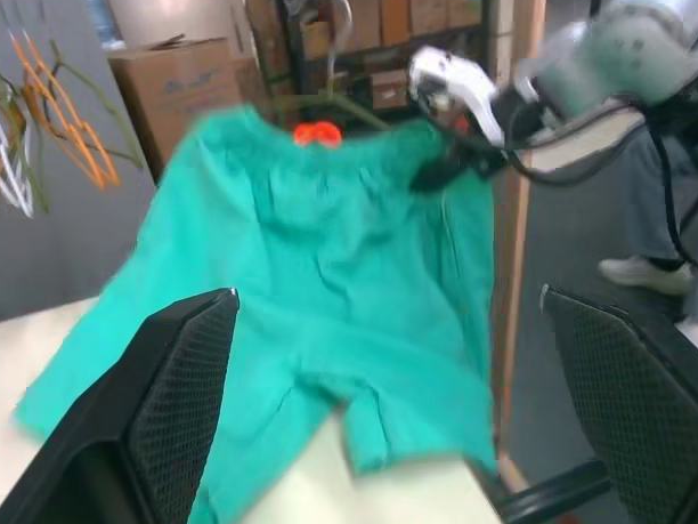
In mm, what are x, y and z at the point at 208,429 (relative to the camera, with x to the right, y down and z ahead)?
(-27, 32, 86)

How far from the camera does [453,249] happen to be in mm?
374

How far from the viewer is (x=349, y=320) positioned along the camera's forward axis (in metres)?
0.361

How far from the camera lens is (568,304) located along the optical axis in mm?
88

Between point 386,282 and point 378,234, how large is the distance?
41 millimetres

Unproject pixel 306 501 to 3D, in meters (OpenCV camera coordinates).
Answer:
(-0.025, 0.140, 0.261)

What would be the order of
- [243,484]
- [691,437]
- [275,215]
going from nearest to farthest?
[691,437] < [243,484] < [275,215]

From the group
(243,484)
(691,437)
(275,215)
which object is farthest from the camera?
(275,215)

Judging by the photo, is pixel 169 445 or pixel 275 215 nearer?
pixel 169 445

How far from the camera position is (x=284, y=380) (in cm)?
31.4

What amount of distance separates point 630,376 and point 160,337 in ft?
0.251

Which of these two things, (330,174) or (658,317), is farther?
(330,174)

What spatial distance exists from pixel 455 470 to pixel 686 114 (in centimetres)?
26.5

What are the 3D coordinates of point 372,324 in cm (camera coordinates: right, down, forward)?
(1.8, 5.0, 35.8)

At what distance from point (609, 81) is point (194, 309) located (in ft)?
1.052

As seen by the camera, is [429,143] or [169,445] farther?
[429,143]

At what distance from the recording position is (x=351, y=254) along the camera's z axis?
0.380 metres

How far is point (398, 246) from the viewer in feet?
1.271

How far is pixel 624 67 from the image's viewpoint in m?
0.284

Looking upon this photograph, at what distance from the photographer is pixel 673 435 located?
0.063 meters

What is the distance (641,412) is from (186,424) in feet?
0.240

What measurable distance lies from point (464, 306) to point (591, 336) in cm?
29.1

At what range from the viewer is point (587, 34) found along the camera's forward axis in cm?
29.4
